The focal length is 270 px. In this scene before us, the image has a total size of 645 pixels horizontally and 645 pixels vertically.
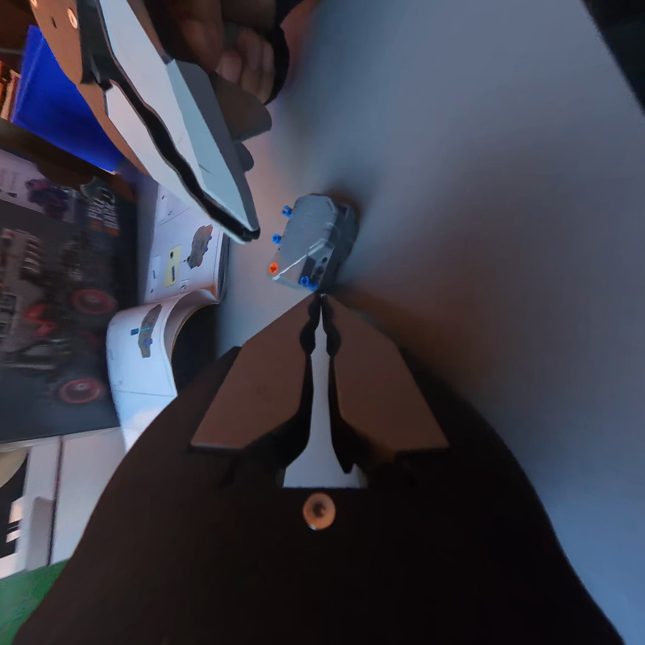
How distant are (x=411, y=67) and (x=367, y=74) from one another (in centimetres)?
2.8

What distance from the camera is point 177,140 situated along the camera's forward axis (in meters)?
0.117

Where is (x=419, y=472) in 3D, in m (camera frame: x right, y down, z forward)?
(0.021, 0.033, 0.060)

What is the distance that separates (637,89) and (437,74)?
79mm

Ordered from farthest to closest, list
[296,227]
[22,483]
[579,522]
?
[22,483], [296,227], [579,522]

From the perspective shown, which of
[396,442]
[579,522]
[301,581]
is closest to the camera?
[301,581]

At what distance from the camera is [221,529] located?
0.047 meters

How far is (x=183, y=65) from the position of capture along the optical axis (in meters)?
0.104

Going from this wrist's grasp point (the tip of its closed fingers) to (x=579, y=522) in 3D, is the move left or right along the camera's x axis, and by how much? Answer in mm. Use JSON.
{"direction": "right", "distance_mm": 83}

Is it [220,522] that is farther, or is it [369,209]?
[369,209]

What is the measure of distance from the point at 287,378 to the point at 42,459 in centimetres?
56.1

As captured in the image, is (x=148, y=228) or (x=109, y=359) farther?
(x=148, y=228)

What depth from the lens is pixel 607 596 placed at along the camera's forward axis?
8.2cm

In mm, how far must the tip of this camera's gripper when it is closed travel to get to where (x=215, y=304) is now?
105

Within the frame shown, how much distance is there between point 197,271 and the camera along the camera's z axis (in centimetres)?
22.8

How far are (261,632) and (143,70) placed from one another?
17.5 centimetres

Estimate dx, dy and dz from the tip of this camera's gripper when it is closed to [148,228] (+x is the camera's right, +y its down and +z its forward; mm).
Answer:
(-199, -92, 157)

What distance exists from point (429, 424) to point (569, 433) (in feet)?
0.199

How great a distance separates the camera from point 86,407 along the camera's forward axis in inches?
9.19

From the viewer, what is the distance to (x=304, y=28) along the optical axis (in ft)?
0.647

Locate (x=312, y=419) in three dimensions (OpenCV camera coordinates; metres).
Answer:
(-0.006, 0.053, 0.150)

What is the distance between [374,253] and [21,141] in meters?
0.446

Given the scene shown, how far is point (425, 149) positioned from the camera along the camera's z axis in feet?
0.438

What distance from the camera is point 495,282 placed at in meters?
0.110

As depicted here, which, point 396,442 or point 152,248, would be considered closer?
point 396,442

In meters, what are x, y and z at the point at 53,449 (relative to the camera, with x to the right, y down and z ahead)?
(-0.387, 0.183, 0.390)

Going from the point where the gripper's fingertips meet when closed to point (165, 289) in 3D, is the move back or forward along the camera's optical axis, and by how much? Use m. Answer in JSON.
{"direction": "forward", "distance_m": 0.104}
